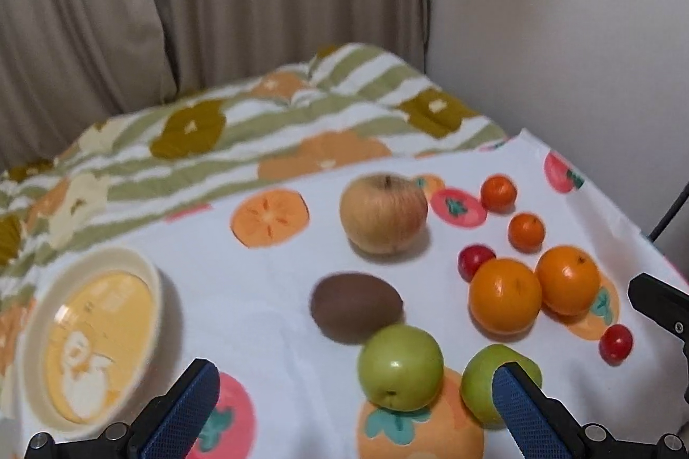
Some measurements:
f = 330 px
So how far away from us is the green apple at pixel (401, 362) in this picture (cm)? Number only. 17.8
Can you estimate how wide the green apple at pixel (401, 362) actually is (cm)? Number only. 5.2
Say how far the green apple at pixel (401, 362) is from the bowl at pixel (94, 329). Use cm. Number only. 28.4
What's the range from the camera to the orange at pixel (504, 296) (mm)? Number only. 206
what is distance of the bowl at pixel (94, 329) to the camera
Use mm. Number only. 234
